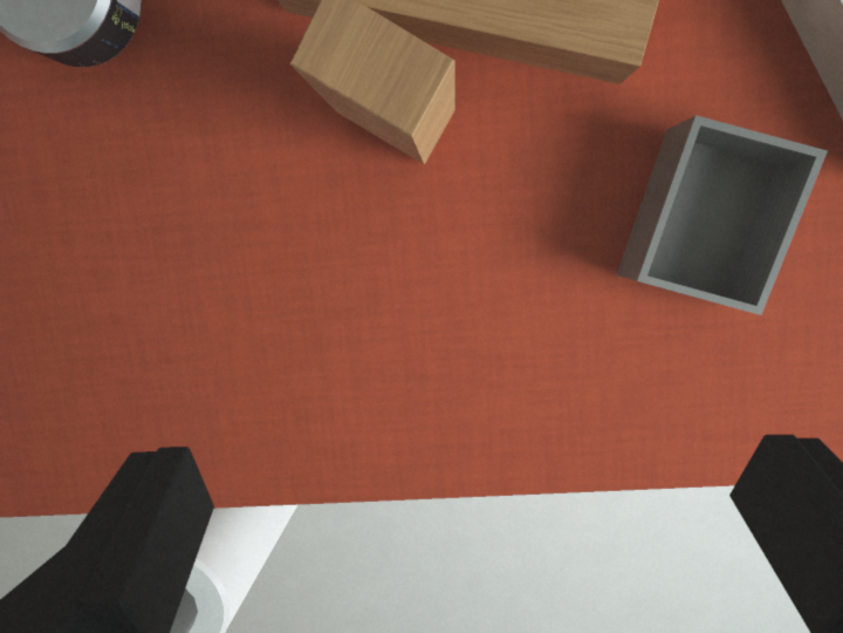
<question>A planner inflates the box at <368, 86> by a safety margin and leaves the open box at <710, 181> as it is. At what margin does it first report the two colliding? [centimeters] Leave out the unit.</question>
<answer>13.0</answer>
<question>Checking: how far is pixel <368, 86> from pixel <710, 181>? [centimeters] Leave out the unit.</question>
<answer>22.1</answer>
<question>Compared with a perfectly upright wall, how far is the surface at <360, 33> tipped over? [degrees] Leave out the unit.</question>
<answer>90</answer>
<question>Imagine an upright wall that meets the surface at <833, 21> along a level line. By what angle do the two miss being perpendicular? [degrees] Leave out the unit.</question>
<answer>90</answer>
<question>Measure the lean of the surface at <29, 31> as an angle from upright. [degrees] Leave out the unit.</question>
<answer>90</answer>
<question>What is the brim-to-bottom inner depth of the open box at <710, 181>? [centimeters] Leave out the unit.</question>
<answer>3.4</answer>
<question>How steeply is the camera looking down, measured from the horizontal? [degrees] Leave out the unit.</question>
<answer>80</answer>
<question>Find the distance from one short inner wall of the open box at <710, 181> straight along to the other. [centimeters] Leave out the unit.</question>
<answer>8.6</answer>
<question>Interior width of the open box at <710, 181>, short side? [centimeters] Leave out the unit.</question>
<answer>6.5</answer>
